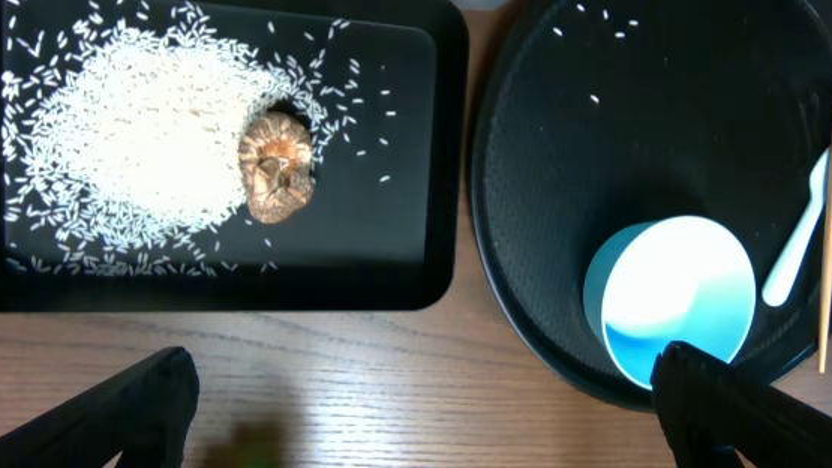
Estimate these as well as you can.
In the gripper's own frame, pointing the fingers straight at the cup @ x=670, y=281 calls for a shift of 18.3 cm right and 14.2 cm down.
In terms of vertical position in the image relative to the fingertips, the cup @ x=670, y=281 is further up.
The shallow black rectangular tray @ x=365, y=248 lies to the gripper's left.
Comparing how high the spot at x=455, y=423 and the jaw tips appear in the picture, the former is lower.
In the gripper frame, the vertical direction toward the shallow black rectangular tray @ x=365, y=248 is down.
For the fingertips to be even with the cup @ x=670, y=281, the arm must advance 22.7 cm.
